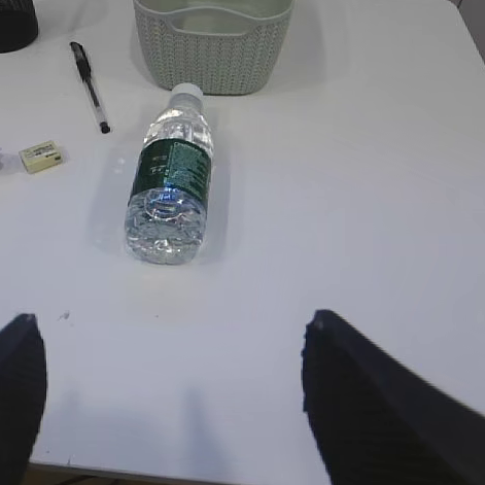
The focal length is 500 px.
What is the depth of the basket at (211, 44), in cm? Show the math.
Physical size ≈ 13.5 cm
Edge pixels: (140, 44), (282, 44)
Size in pixels = 282 - 140 = 142 px
Depth = focal length · physical size / size in pixels = 500 · 13.5 / 142 = 47.5 cm
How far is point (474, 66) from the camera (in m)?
0.55
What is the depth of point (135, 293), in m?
0.38
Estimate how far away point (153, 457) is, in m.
0.31
